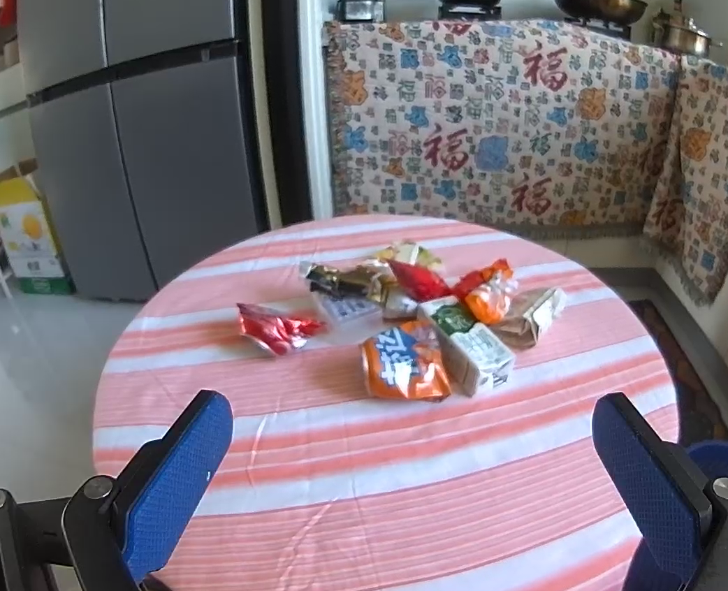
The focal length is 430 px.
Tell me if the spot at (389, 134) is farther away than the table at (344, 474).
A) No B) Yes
B
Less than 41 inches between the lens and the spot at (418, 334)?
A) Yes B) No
A
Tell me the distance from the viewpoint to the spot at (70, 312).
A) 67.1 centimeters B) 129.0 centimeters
B
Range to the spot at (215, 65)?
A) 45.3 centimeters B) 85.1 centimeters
B
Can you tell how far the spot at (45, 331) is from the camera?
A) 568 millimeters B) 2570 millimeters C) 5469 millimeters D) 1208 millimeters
D
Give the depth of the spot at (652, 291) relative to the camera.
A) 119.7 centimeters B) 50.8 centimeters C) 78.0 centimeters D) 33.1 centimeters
A
